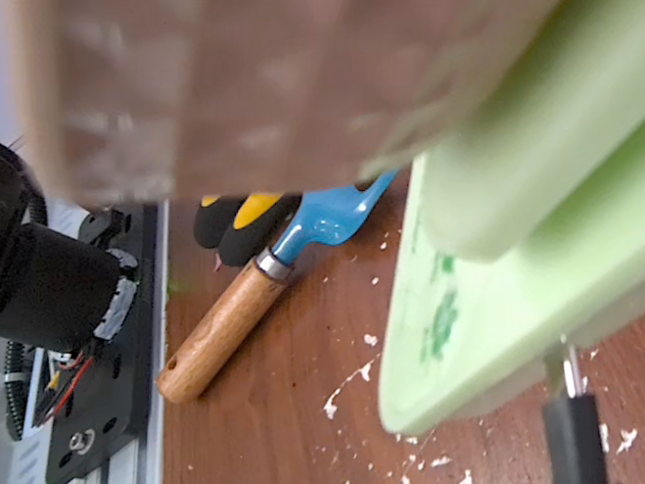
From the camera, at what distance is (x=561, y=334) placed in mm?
86

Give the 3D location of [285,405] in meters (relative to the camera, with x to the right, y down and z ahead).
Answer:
(-0.013, 0.076, 0.369)

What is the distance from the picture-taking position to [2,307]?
0.480 metres

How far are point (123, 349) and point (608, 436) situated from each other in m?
0.337

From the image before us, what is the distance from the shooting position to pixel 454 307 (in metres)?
0.115

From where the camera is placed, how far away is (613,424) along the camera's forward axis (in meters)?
0.228

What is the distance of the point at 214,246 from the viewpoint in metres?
0.465

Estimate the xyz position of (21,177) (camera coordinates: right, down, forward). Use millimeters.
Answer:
(-167, -39, 485)

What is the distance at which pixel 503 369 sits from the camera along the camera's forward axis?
99 mm

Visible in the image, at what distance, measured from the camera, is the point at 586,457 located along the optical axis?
0.087 metres

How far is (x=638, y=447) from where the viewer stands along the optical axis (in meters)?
0.218

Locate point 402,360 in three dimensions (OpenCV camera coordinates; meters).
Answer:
(0.016, 0.021, 0.132)

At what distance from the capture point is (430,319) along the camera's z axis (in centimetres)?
12.5
